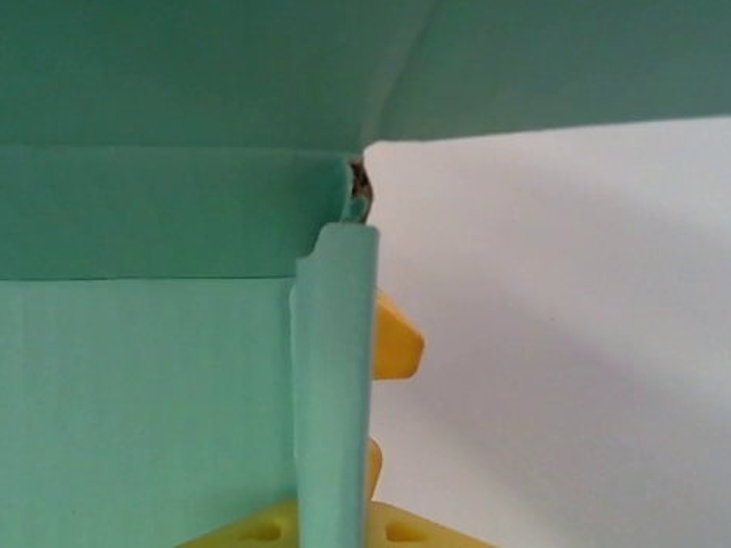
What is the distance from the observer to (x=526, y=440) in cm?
32.8

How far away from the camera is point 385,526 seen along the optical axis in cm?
8.1

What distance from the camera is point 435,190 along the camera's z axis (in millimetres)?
499

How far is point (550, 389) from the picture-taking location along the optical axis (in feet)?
1.138

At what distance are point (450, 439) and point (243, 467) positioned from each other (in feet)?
0.844

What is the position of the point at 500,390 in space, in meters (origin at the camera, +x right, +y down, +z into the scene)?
(0.077, 0.067, 0.354)

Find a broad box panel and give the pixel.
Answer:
[55,423]

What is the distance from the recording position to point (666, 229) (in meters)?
0.409

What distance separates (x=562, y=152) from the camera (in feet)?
1.615

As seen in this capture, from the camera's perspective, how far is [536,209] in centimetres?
45.4

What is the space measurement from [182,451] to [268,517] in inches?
0.93

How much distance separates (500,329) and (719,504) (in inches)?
5.74

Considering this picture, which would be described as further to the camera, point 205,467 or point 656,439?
point 656,439

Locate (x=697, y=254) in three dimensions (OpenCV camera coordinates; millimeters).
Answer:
(203, -12, 388)

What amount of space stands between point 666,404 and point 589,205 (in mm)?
166

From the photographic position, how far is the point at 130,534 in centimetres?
9.7

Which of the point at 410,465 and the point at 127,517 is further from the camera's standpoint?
the point at 410,465
